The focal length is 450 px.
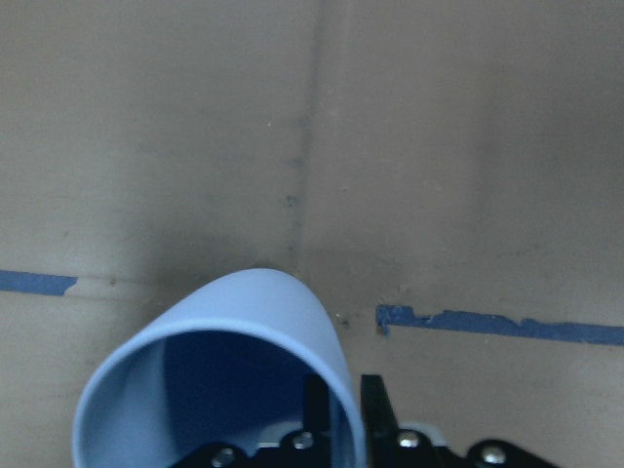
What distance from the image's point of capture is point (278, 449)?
0.11m

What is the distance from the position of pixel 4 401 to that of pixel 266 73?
0.684 feet

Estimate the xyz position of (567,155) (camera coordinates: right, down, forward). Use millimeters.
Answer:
(128, -40, 228)

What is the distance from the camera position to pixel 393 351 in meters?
0.23

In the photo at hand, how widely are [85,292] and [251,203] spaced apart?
9.3 cm

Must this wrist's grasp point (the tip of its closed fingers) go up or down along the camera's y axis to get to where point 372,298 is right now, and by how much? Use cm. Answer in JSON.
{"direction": "up", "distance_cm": 2.5}

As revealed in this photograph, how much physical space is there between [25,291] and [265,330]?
0.16 m

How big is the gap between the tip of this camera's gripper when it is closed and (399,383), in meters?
0.08

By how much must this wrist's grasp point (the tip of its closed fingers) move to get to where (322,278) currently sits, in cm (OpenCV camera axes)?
(-0.9, -3.6, 6.6)

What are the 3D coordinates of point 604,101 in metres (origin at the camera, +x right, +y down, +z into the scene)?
(0.146, -0.067, 0.227)

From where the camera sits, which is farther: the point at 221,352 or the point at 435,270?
the point at 435,270

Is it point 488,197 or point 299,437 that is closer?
point 299,437

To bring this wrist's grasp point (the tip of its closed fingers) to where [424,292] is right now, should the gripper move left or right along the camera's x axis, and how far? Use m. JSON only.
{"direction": "right", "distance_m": 0.043}

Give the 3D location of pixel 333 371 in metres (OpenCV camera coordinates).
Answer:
(0.005, 0.040, 0.131)

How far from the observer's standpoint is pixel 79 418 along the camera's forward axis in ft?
0.39

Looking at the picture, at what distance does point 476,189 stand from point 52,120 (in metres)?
0.21

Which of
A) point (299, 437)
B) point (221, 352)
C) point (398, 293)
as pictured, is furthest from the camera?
point (398, 293)

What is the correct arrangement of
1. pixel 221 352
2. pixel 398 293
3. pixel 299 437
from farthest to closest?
pixel 398 293, pixel 221 352, pixel 299 437

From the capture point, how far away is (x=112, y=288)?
22.3 cm

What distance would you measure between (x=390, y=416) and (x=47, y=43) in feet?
0.73

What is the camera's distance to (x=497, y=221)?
0.23 m

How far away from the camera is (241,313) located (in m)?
0.14

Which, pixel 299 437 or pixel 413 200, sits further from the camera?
pixel 413 200

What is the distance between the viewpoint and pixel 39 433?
0.741 feet

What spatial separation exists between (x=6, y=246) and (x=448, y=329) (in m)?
0.22

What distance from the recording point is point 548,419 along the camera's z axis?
0.24 meters

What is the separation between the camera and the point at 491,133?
22.6cm
